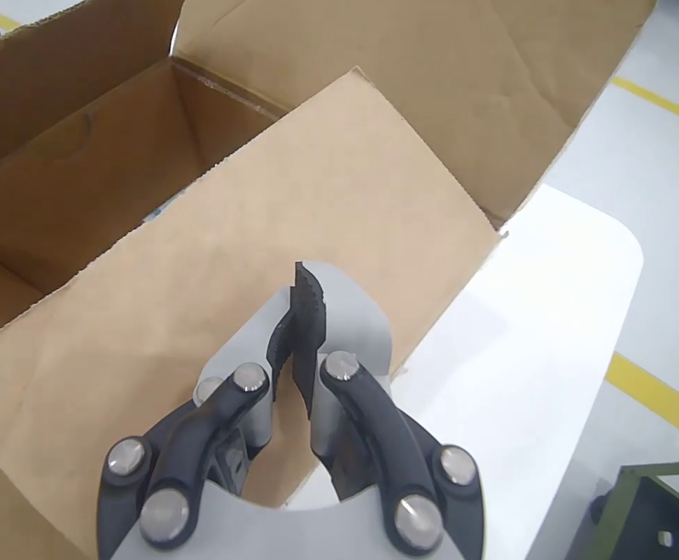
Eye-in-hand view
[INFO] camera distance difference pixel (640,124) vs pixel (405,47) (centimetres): 133
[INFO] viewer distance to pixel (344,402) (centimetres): 8
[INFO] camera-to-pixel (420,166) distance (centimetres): 19
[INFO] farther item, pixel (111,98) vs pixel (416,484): pixel (111,98)
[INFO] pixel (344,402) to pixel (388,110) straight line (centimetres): 16
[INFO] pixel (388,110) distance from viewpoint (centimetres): 19
